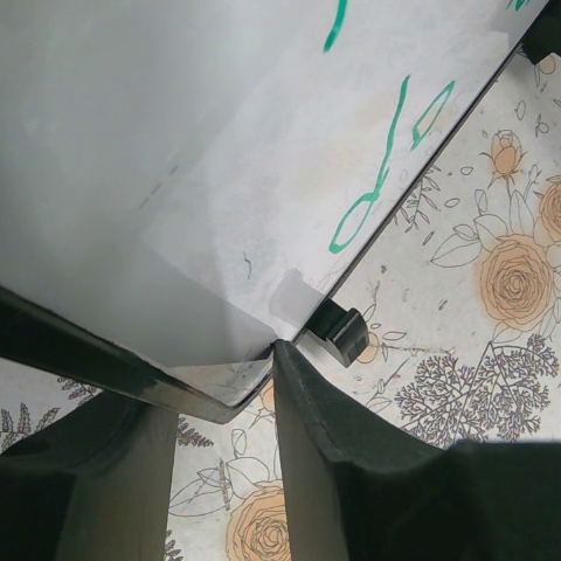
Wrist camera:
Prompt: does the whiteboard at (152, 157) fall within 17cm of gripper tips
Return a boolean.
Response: True

